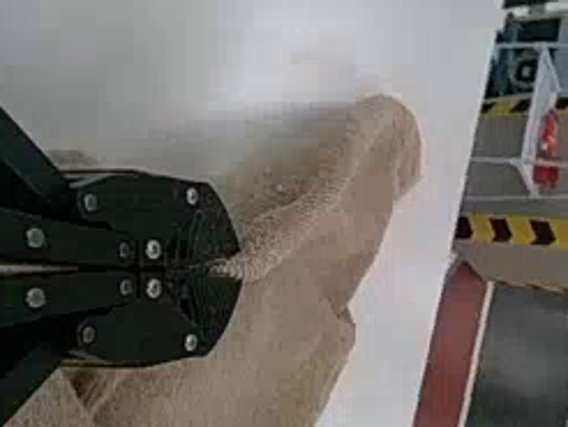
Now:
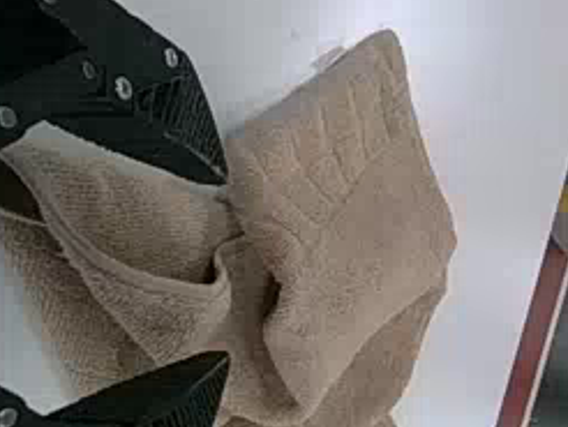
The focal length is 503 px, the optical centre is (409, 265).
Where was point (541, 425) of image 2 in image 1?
out of view
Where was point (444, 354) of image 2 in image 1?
out of view
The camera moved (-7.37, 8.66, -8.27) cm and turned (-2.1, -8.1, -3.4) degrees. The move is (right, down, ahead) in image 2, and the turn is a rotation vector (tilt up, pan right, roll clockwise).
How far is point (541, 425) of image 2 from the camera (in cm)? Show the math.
Match in image 1: out of view, so can't triangulate
Estimated depth: about 331.6 cm
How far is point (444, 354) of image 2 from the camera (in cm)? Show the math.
Match in image 1: out of view, so can't triangulate
Estimated depth: about 47.9 cm
